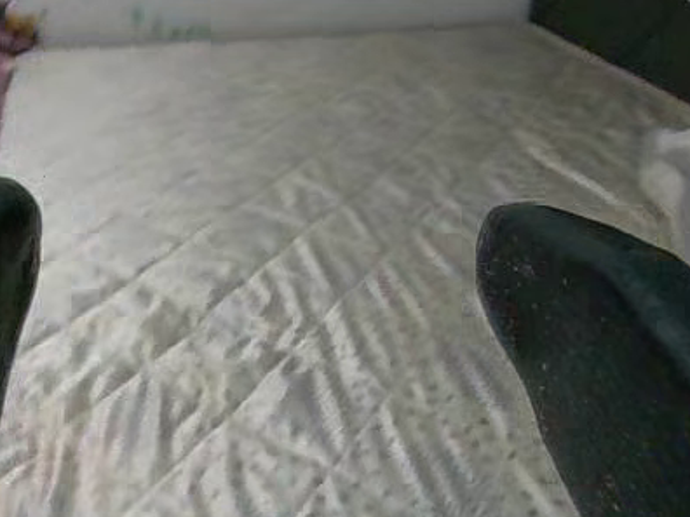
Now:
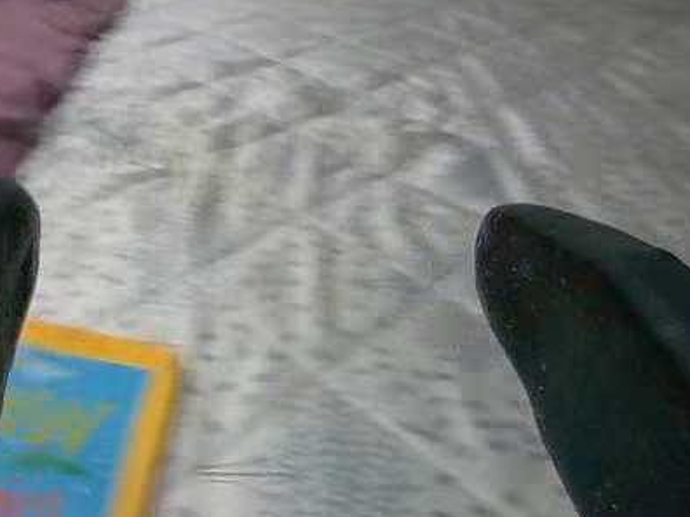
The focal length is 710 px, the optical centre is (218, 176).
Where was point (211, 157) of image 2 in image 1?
[66, 428]
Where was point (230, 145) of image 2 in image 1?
[85, 407]
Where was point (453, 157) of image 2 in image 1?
[283, 385]
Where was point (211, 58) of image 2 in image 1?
[70, 289]
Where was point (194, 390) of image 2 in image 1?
out of view
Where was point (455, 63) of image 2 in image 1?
[291, 253]
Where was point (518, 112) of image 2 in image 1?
[342, 311]
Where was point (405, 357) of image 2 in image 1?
out of view
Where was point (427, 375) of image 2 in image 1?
out of view
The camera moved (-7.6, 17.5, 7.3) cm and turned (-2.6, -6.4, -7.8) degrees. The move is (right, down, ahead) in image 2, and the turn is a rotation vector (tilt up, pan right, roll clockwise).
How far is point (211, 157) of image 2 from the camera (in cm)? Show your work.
Match in image 1: (66, 428)
Lens distortion: small
Without the rotation = (66, 428) rotated by (2.6, 6.4, 7.8) degrees = (119, 371)
Shift in y = 371 - 157 = 214 px
Pixels from centre = 371 - 176 = 195 px
Depth = (focal length * move down - pixels from centre * move ahead) / shift = (710 * 17.5 - 195 * 7.3) / 214 = (12425 - 1423.5) / 214 = 11001.5 / 214 = 51.4 cm
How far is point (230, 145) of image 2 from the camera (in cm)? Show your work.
Match in image 1: (85, 407)
Lens distortion: small
Without the rotation = (85, 407) rotated by (2.6, 6.4, 7.8) degrees = (140, 354)
Shift in y = 354 - 145 = 209 px
Pixels from centre = 354 - 176 = 178 px
Depth = (focal length * move down - pixels from centre * move ahead) / shift = (710 * 17.5 - 178 * 7.3) / 209 = (12425 - 1299.4) / 209 = 11125.6 / 209 = 53.2 cm
